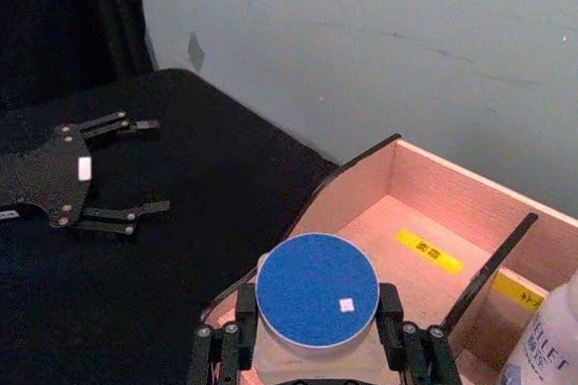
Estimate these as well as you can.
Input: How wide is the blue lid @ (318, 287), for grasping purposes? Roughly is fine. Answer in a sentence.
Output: I'd put it at 4 cm.
